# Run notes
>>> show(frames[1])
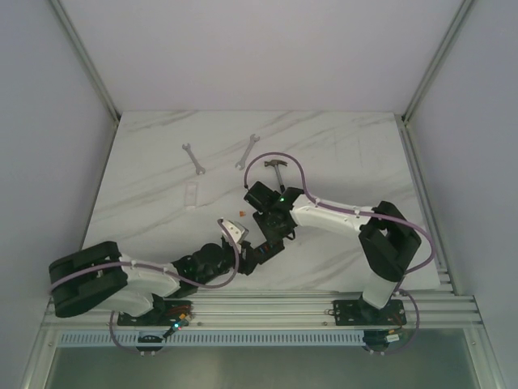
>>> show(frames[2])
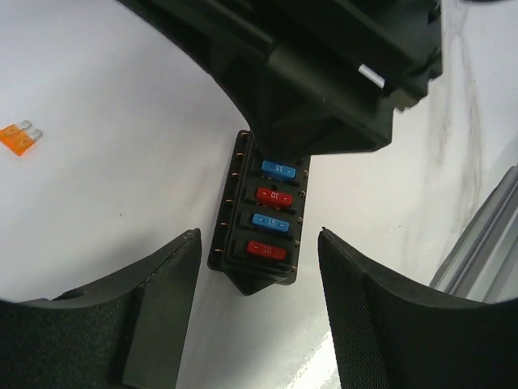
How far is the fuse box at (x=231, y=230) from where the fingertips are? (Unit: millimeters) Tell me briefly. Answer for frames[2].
From the end effector fingertips to the fuse box at (x=231, y=230) it is 20 mm.

